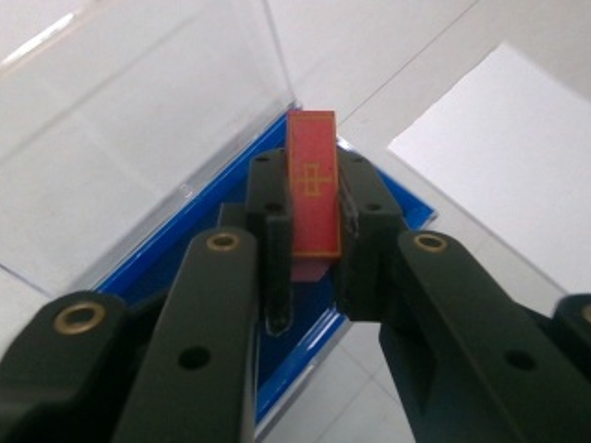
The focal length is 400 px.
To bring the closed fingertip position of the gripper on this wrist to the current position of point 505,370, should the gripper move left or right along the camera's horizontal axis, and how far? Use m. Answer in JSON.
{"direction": "right", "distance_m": 0.027}

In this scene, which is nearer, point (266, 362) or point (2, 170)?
point (266, 362)

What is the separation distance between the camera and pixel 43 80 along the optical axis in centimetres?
21.2

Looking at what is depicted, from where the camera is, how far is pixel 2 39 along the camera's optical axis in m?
0.223

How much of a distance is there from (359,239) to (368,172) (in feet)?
0.078

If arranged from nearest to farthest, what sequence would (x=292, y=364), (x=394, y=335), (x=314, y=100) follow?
(x=394, y=335) → (x=292, y=364) → (x=314, y=100)

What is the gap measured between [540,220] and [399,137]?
3.07 inches

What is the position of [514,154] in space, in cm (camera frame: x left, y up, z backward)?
(-11.2, 3.5, -21.0)

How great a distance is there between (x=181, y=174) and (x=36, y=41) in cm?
12.4

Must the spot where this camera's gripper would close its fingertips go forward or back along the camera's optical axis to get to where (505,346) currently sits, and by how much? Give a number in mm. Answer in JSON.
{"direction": "back", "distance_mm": 51}

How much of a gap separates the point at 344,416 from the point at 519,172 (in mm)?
146

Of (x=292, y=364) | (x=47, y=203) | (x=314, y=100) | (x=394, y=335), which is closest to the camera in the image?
(x=394, y=335)

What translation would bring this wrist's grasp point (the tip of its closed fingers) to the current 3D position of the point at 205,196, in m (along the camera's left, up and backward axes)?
(0.039, 0.006, -0.067)

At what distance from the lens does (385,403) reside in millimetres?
164

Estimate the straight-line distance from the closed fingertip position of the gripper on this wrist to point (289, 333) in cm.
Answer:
7.0

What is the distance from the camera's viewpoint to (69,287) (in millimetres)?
174

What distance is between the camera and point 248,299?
6.4cm

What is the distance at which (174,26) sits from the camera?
0.230 m

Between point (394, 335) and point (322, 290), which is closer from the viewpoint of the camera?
point (394, 335)

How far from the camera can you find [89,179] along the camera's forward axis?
19.3 centimetres

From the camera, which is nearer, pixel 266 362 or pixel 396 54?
pixel 266 362

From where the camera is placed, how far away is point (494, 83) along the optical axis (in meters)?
0.226

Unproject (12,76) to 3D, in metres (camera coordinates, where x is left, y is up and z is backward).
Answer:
(0.156, 0.080, -0.211)

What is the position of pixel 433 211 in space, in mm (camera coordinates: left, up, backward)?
(-60, 4, -179)

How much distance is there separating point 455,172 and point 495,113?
4.5 cm

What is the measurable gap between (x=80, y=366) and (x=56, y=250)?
150 mm

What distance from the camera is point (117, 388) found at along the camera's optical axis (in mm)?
59
